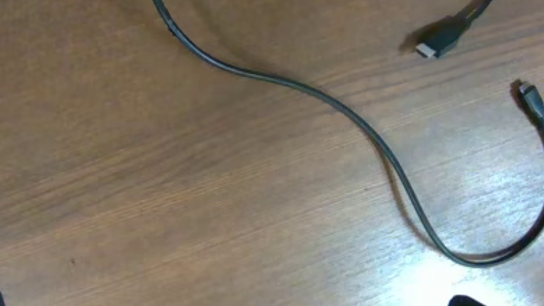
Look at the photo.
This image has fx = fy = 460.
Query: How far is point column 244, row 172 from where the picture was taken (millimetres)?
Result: 361 mm
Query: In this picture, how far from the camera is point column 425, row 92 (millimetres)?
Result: 396 mm
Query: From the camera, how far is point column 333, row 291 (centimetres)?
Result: 39.3 cm
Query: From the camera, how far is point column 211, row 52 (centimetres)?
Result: 34.4 cm
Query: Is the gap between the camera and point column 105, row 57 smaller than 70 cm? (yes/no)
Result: Yes
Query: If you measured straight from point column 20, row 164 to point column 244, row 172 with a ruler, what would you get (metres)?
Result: 0.167 m
